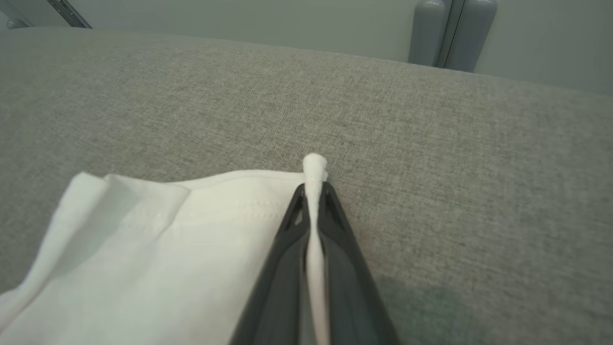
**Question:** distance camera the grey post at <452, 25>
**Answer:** 0.354 metres

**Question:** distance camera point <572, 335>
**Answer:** 0.065 metres

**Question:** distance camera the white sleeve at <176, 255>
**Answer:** 0.091 metres

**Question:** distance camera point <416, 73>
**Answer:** 0.130 metres

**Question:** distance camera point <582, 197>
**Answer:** 0.084 metres

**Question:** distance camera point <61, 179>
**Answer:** 0.117 metres

